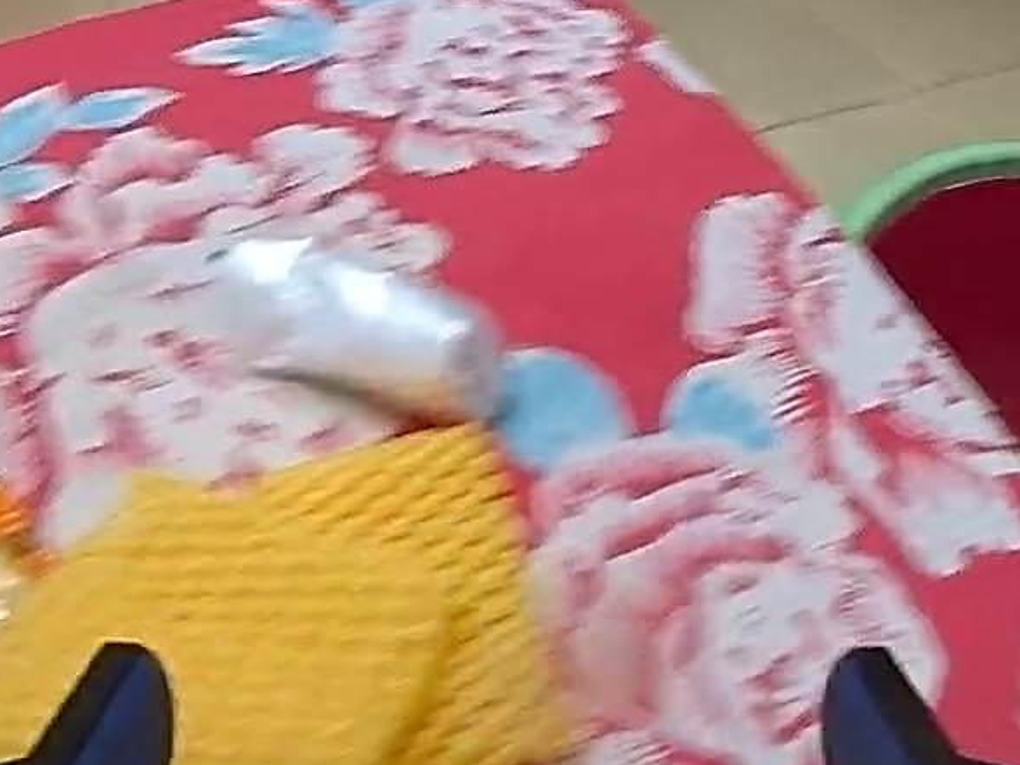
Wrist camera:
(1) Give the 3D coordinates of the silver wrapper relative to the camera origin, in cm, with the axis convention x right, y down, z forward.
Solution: (-4.8, -1.7, 24.8)
